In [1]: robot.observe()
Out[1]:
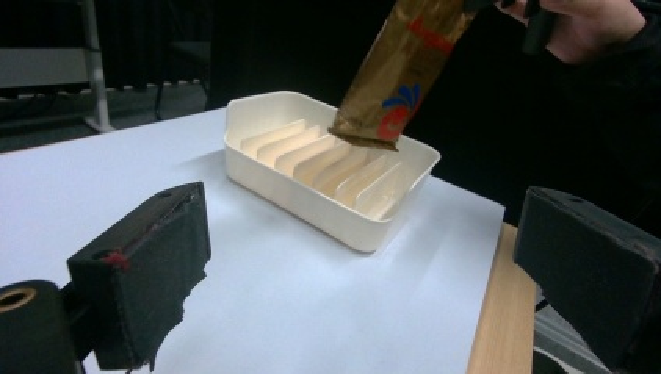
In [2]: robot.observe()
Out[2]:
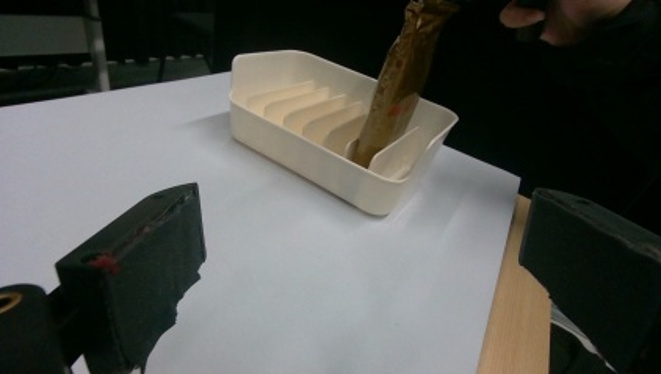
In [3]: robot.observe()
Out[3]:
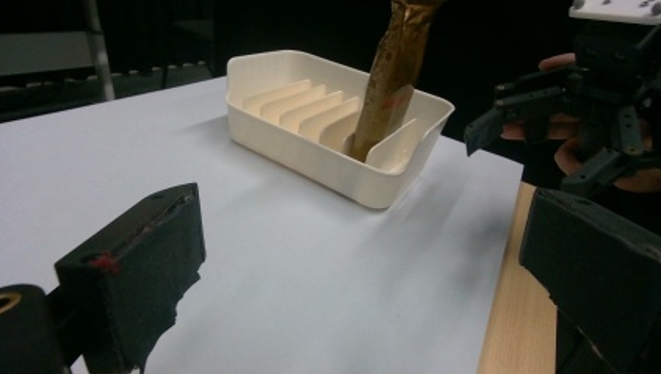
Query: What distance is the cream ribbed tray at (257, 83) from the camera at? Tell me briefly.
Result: About 42.1cm.
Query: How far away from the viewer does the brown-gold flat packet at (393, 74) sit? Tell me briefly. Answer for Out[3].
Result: Roughly 29.6cm.
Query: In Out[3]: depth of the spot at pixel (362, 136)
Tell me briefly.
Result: 33.5cm.
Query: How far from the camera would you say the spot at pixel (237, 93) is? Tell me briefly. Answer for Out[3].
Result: Depth: 39.7cm.
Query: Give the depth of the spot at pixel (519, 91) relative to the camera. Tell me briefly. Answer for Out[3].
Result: Depth: 27.9cm.
